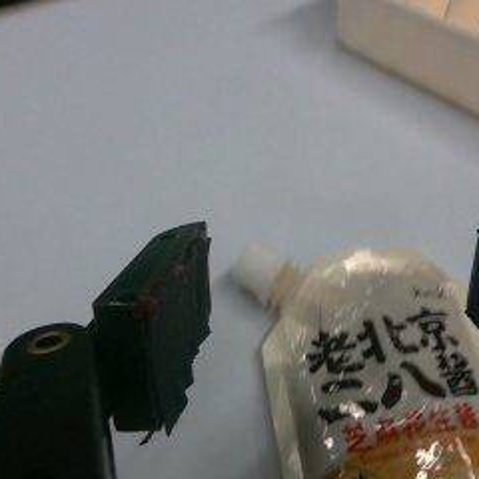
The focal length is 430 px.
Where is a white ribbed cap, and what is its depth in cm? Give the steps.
Pixel: (256, 268)
Opposite edges: (236, 262), (272, 280)
Size in the image = √((272 − 236)² + (280 − 262)²) = 40 px
True size ≈ 1.8 cm
Depth = focal length × true size / size in the image = 430 × 1.8 / 40 = 19.4 cm
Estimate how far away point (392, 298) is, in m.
0.170
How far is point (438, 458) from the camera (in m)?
0.131
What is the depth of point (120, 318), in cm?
6.7
